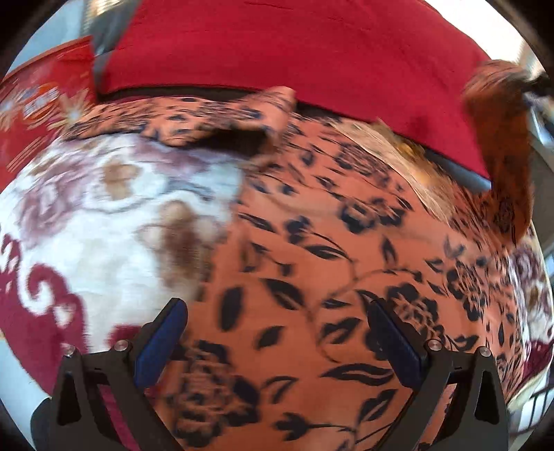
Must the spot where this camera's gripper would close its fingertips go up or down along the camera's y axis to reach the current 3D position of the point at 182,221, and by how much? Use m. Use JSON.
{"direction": "up", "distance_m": 0.047}

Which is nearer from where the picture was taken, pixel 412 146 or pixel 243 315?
pixel 243 315

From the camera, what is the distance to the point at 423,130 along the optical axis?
0.389 metres

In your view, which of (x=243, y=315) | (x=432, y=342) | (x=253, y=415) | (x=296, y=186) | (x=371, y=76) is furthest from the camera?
(x=371, y=76)

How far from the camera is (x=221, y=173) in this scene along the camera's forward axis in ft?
0.660

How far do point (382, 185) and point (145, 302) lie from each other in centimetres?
25.5

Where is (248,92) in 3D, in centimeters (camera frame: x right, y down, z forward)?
(-5.4, -28.2, 34.6)

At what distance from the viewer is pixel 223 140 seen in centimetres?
22.3

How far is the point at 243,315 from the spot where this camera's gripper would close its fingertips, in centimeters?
2.8

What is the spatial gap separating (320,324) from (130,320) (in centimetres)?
13.4

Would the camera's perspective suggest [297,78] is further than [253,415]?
Yes

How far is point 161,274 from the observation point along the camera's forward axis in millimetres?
141

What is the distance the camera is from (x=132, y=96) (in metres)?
0.313

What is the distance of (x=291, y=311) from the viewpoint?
5.43 inches

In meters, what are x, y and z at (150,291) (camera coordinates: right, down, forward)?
(-0.092, 0.040, 0.133)

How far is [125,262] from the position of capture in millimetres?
132

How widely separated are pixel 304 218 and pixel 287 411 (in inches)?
5.79

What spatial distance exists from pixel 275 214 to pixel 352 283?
84 mm

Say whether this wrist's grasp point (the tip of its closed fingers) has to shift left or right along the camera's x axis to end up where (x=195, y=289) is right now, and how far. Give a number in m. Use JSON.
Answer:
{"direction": "left", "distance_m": 0.057}

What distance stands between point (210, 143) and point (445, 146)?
0.579m

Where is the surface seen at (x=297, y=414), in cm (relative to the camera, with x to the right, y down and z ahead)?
(1.3, 10.6, 9.5)

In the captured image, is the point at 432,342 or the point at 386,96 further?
the point at 386,96

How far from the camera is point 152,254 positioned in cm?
14.4

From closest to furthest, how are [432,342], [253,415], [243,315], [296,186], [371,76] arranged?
1. [432,342]
2. [253,415]
3. [243,315]
4. [296,186]
5. [371,76]

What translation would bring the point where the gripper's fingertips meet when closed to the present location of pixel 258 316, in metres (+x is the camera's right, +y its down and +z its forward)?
(-0.012, 0.017, 0.004)

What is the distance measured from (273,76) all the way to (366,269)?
1.242 feet

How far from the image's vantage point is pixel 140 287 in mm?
131
